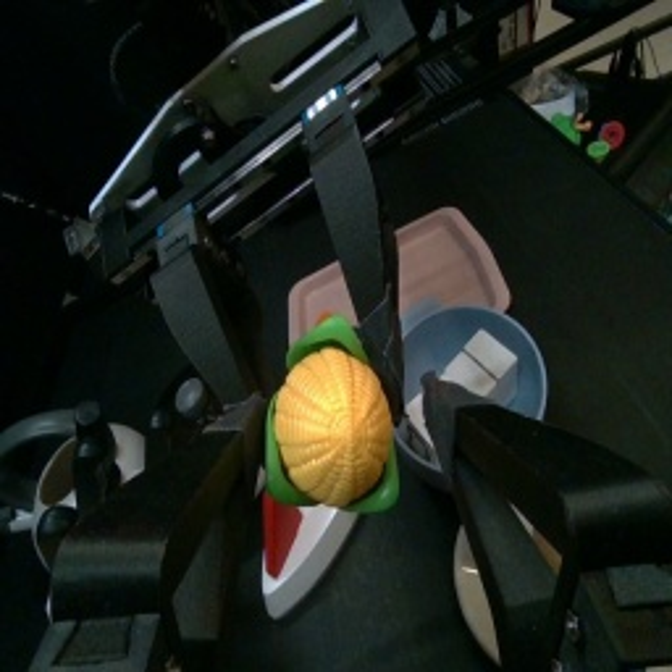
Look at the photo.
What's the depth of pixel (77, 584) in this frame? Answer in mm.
about 69 mm
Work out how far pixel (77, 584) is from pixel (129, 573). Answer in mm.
about 9 mm
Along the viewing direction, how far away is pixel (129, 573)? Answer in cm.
about 6.9 cm
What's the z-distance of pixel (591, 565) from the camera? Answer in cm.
about 7.1 cm
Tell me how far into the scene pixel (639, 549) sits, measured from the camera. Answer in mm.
about 72 mm
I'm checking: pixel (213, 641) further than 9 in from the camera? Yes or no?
no
